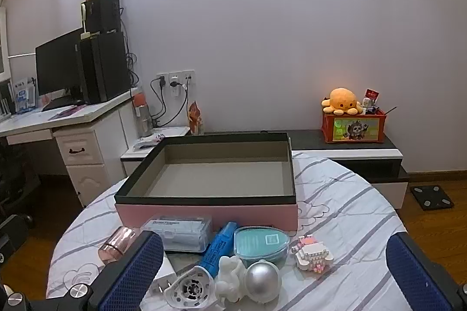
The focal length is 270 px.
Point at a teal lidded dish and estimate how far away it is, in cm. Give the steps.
Position in the image: (261, 245)
Opposite edges: (234, 247), (289, 245)
Size in the image = √((289 - 234)² + (247 - 245)²) = 55 px
Physical size ≈ 6.7 cm
Depth = focal length × physical size / size in the image = 270 × 6.7 / 55 = 32.9 cm
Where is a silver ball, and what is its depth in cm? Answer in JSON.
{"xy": [263, 280], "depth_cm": 26.0}
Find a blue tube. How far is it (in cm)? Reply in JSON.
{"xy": [220, 247], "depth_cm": 32.2}
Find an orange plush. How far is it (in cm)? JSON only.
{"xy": [343, 100], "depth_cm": 130.6}
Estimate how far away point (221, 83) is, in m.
1.477
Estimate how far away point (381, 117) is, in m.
1.321
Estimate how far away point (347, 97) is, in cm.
130.2
